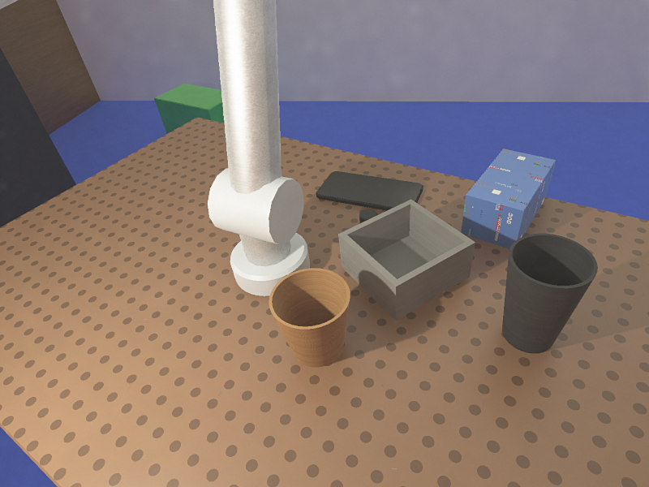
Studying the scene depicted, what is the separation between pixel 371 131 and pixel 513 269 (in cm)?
251.2

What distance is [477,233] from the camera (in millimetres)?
582

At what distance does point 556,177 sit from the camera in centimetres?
220.0

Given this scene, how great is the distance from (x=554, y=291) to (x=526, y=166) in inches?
10.80

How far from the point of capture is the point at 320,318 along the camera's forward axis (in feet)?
1.614

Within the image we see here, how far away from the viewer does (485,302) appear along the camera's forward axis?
503mm

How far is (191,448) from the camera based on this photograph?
0.406 metres

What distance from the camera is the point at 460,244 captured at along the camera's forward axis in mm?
498

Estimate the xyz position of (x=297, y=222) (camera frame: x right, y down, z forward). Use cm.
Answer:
(-3.3, -2.5, 52.3)

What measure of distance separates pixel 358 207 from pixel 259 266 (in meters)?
0.206

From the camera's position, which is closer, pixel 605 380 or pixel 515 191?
pixel 605 380

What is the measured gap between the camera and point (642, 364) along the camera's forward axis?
425mm

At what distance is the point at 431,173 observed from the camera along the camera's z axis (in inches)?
28.40

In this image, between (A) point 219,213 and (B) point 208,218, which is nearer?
(A) point 219,213

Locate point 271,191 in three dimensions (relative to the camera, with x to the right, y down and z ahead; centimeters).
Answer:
(-5.7, -5.6, 46.6)

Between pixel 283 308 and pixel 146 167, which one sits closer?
pixel 283 308

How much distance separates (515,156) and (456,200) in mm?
101
